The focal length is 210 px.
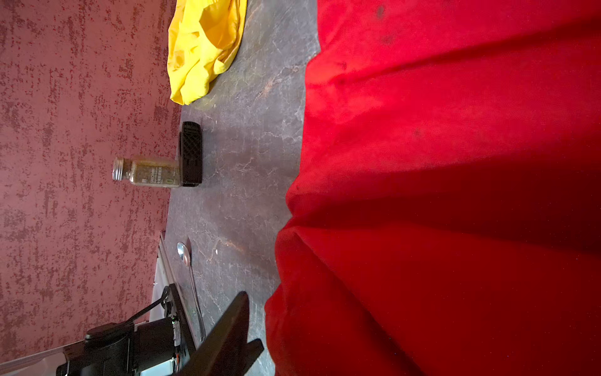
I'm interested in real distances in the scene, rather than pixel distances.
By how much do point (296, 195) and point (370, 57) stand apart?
91 mm

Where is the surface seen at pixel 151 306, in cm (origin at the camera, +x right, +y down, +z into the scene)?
(-31.3, 24.9, 45.4)

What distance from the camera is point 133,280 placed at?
0.606 meters

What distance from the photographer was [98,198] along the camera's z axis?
0.515m

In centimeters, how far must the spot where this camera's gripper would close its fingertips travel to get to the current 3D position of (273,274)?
10.6

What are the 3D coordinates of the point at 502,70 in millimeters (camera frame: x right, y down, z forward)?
(77, -39, 78)

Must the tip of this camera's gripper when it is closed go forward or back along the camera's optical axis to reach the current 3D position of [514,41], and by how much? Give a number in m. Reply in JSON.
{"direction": "back", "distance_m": 0.018}

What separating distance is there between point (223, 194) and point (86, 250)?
0.502 m

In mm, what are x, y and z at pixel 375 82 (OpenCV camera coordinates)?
(44, -52, 117)

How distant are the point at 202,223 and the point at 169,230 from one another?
247 mm

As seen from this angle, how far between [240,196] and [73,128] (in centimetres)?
48.4

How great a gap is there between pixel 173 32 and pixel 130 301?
0.682m

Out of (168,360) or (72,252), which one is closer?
(168,360)

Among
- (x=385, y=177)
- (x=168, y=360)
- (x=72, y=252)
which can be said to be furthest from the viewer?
(x=72, y=252)

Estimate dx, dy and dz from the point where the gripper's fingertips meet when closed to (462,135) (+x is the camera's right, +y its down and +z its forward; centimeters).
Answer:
(6.8, -6.8, -0.9)

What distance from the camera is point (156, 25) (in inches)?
19.69

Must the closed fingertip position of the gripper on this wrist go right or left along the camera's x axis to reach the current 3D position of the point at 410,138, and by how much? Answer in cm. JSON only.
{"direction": "right", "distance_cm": 5.4}

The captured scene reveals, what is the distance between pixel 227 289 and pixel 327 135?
22.0cm

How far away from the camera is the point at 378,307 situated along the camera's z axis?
0.273ft

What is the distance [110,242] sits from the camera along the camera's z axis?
0.551 meters

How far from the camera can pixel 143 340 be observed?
32.0 centimetres

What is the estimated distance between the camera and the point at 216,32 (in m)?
0.263

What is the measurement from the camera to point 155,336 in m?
0.334

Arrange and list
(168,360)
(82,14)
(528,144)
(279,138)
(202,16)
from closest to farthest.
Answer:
(528,144), (279,138), (202,16), (168,360), (82,14)

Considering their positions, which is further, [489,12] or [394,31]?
[394,31]

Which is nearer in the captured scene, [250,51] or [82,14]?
[250,51]

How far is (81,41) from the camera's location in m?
0.433
